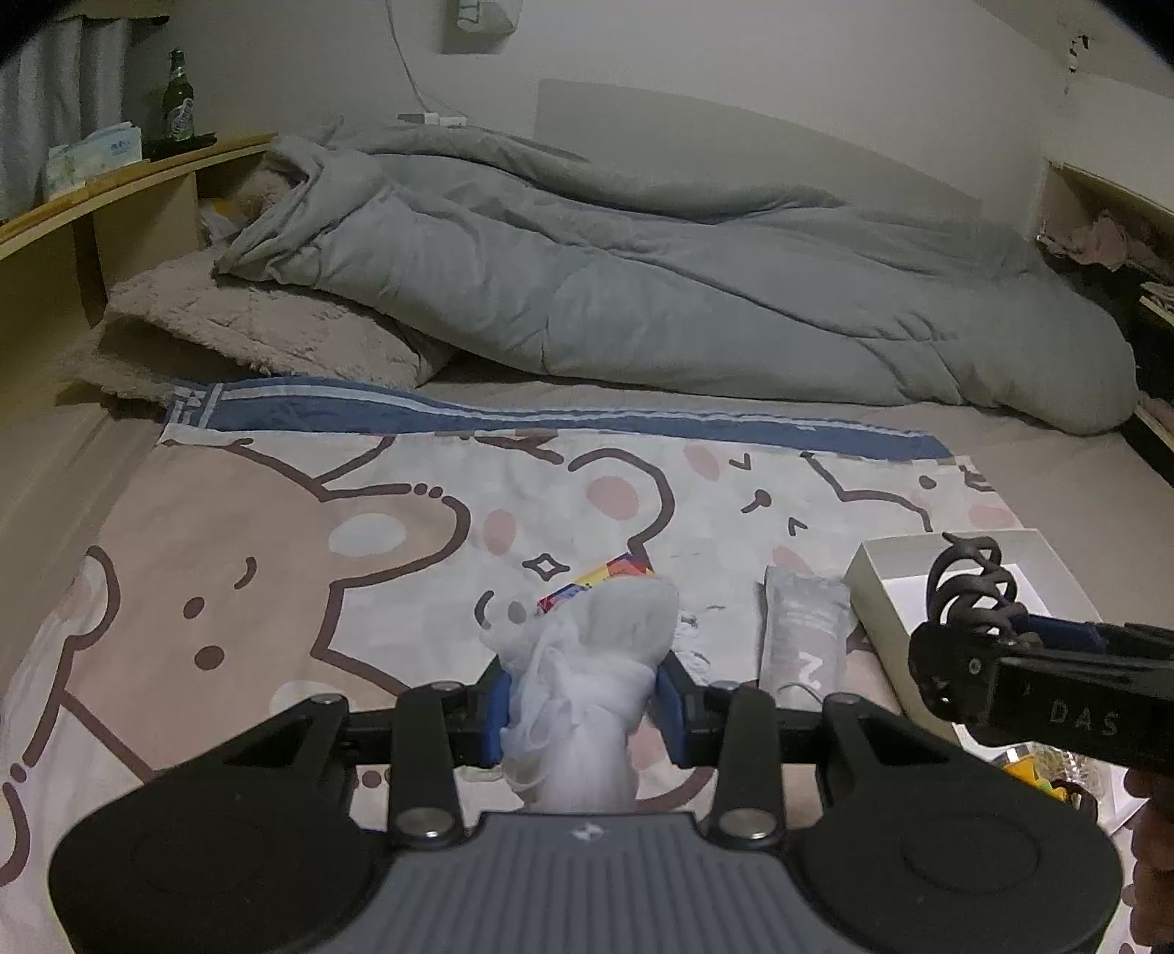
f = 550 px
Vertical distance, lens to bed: 33.4 centimeters
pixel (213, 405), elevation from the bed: 2.8 centimeters
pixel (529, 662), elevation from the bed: 21.7 centimeters
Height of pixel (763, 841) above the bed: 26.9 centimeters
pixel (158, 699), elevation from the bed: 2.2 centimeters
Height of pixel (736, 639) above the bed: 0.0 centimeters
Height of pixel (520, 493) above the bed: 0.0 centimeters
